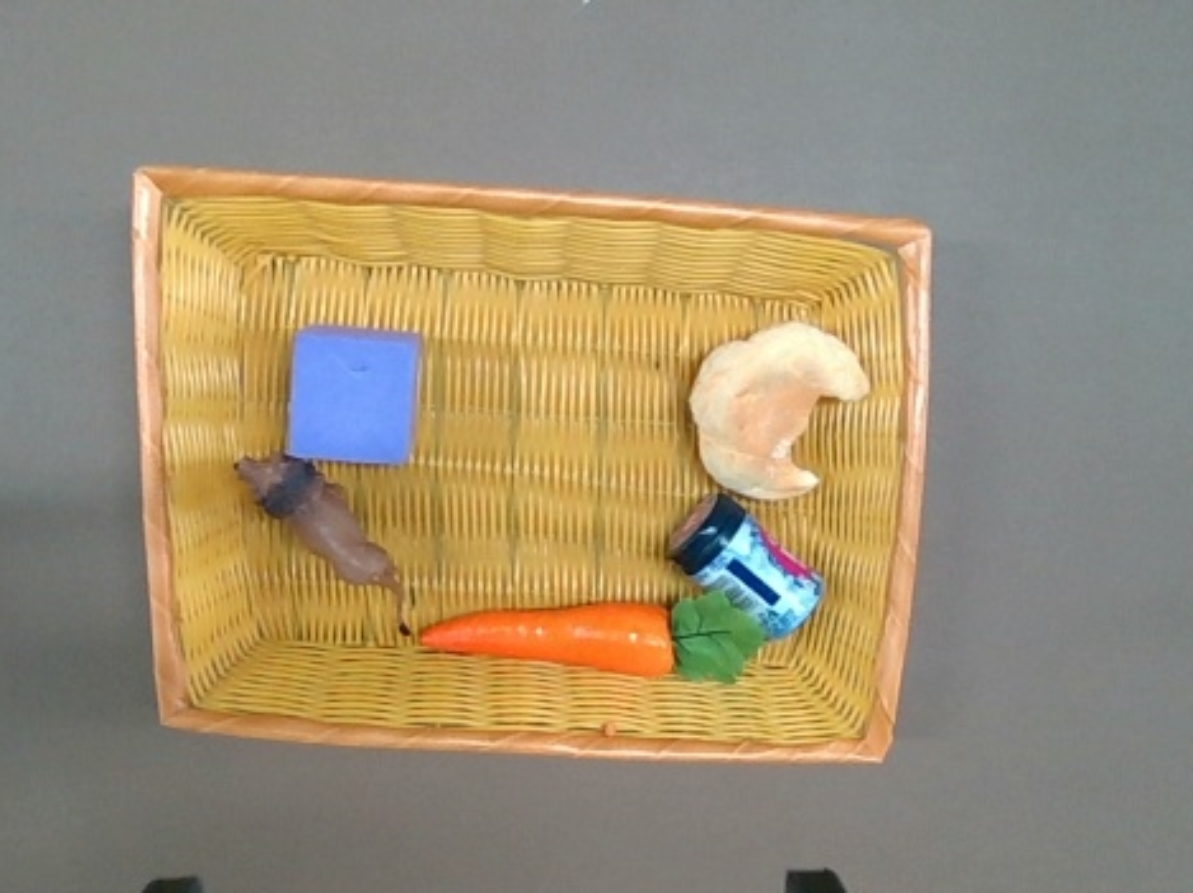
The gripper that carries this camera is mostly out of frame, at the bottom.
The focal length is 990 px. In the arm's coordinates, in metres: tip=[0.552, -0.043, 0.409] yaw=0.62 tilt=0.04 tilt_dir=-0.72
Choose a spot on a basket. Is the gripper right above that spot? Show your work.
Basket: pixel (568, 314)
Spot straight below the gripper: (532, 524)
Gap right in the image ≈ 0.022 m
Gap up in the image ≈ 0.116 m
Image right, in the arm's axes = (cos(yaw), sin(yaw)) = (cos(0.62), sin(0.62)) = (0.814, 0.581)
Image up, in the arm's axes = (-sin(yaw), cos(yaw)) = (-0.581, 0.814)
Move = gap right × image right + gap up × image up = 0.022 × (0.814, 0.581) + 0.116 × (-0.581, 0.814) = (-0.049, 0.107) m
Goal = tip + move = (0.552, -0.043) + (-0.049, 0.107) = (0.503, 0.064) m
Distance to move = √((-0.049)² + 0.107²) = 0.118 m
Lined up (within 0.02 m)? 0.118 ≥ 0.02, so no
